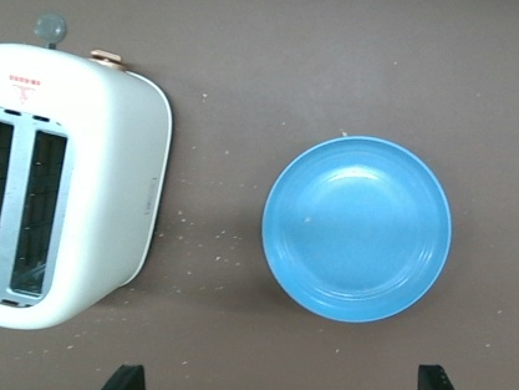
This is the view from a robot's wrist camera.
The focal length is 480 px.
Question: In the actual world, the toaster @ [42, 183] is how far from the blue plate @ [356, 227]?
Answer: 29.9 cm

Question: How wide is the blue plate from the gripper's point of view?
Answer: 19.8 cm

